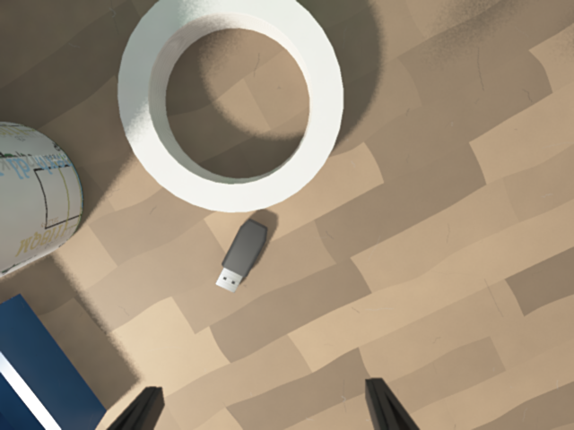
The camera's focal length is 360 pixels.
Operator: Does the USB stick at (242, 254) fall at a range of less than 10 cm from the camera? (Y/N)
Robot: N.
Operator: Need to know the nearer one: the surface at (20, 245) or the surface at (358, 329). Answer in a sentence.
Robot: Between the surface at (20, 245) and the surface at (358, 329), the lens is nearest to the surface at (20, 245).
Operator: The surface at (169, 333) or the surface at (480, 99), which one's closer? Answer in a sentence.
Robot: Between the surface at (480, 99) and the surface at (169, 333), the lens is nearest to the surface at (480, 99).
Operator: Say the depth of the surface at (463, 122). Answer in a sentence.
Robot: The estimated depth of the surface at (463, 122) from the camera is 18.9 cm.
